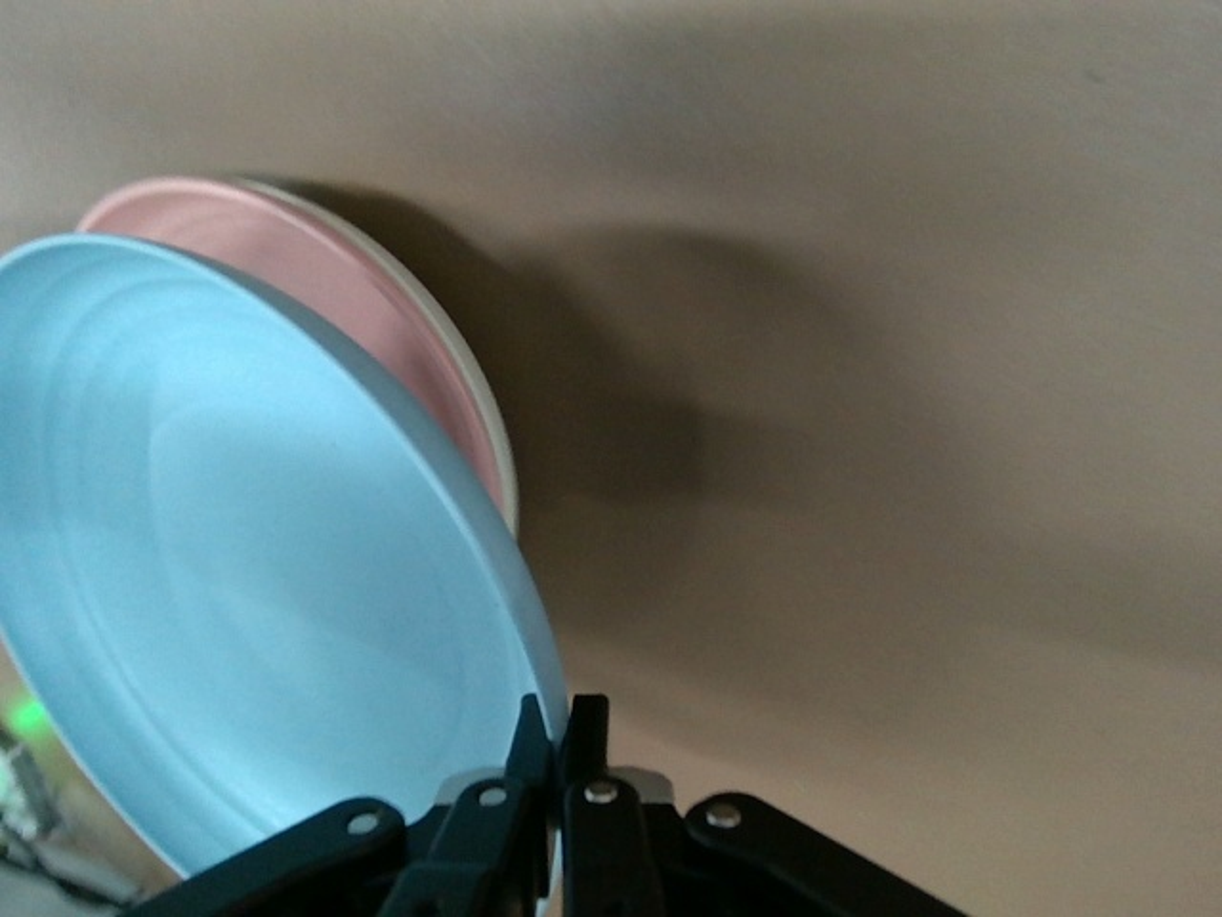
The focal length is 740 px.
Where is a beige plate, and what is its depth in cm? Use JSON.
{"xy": [489, 430], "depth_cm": 24.4}
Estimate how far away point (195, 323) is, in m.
0.154
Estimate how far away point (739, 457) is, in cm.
23.7
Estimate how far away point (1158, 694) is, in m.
0.211
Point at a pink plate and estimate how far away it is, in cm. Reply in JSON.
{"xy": [325, 266], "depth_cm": 24.6}
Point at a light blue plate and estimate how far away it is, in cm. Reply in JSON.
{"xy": [230, 572], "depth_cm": 19.5}
